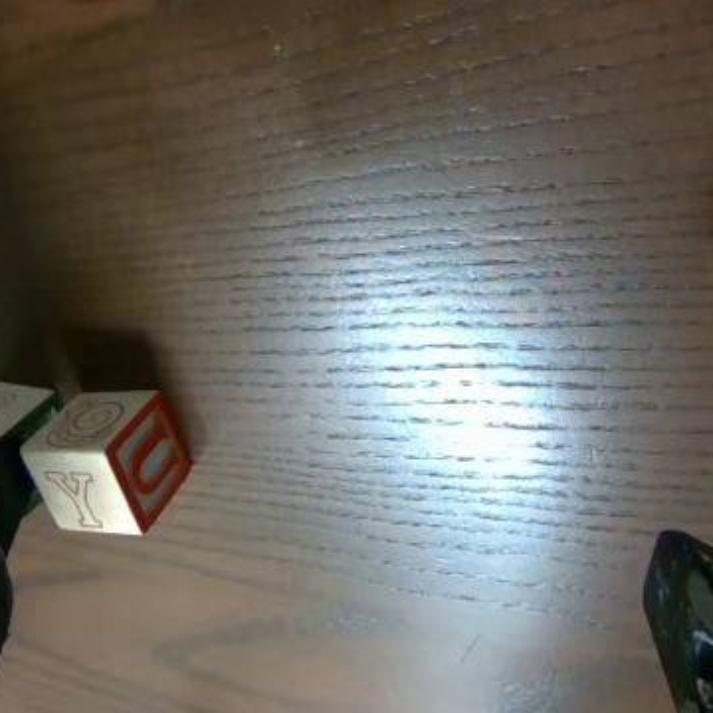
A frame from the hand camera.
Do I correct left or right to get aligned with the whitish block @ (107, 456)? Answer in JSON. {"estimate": "left"}
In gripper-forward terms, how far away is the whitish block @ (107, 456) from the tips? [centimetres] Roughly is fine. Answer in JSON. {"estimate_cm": 6}
